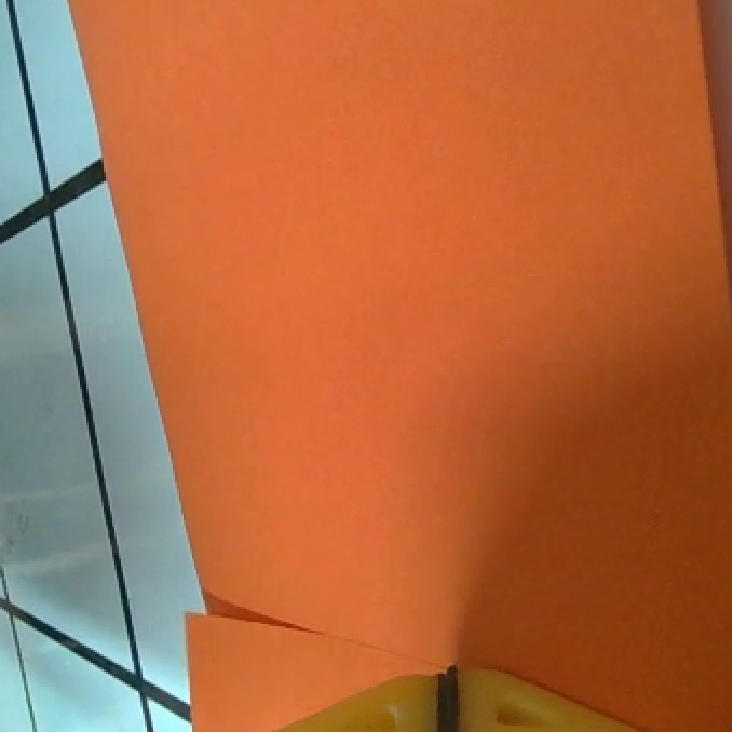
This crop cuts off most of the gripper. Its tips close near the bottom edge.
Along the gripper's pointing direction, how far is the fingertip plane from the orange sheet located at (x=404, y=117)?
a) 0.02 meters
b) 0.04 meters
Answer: a) 0.02 meters
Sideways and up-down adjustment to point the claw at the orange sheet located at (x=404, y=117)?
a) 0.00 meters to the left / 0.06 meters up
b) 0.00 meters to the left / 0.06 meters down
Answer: a) 0.00 meters to the left / 0.06 meters up
